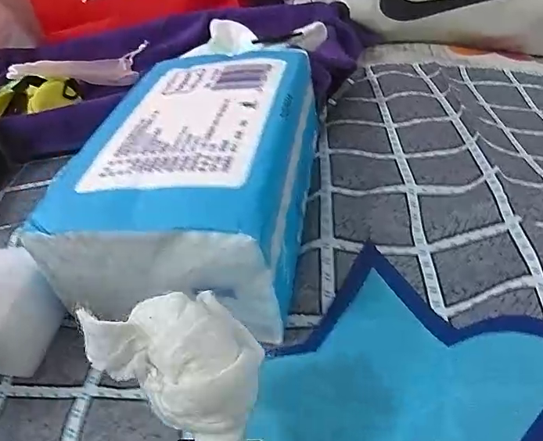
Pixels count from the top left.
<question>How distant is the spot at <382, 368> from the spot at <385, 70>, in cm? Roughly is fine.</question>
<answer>approx. 27 cm</answer>
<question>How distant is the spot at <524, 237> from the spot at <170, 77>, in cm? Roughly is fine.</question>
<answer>approx. 18 cm</answer>
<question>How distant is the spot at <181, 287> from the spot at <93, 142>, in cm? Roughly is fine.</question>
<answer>approx. 8 cm</answer>
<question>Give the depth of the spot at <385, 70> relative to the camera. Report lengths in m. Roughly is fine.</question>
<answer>approx. 0.36 m</answer>
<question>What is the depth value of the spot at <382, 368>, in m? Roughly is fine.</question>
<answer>approx. 0.15 m</answer>
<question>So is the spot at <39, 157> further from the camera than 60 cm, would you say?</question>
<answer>no</answer>
